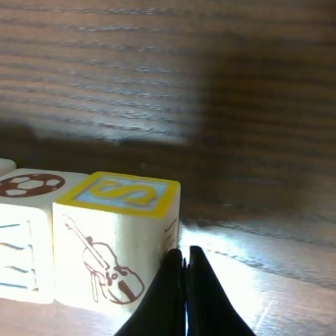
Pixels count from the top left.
Query: What's the left-right and up-down distance between where the gripper is pointing and the soccer-ball block @ (6, 239)?
Result: left 48 millimeters; up 14 millimeters
Query: Please report the distance between the lens and the soccer-ball block @ (6, 239).
Result: 88 millimeters
